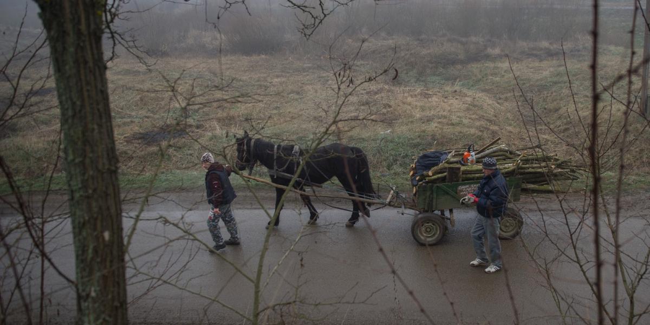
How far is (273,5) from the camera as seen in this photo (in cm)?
3681

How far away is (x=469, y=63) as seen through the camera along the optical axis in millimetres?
22453

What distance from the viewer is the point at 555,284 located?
6023 millimetres

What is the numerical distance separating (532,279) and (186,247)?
5.19 metres

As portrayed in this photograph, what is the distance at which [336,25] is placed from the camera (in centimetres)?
2786

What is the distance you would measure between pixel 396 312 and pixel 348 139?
808 cm

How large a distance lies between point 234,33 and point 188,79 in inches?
328

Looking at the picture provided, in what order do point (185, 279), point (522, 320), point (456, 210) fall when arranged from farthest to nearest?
point (456, 210) → point (185, 279) → point (522, 320)

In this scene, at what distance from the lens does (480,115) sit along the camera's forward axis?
15055 mm

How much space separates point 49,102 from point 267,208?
1207 centimetres

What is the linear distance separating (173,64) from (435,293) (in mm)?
19930

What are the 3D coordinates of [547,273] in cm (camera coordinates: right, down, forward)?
(148, 74, 313)

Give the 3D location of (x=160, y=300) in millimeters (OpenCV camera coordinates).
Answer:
(-2134, 1797, 6105)

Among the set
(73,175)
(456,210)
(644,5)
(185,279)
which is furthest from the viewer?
(644,5)

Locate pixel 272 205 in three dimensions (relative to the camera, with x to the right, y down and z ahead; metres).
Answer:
(-1.07, 0.87, 9.50)

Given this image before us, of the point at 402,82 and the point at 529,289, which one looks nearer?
the point at 529,289

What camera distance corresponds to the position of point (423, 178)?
729 cm

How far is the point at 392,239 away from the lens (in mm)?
7707

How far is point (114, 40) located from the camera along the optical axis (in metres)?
3.69

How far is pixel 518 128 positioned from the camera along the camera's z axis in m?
14.4

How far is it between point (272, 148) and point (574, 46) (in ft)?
71.5
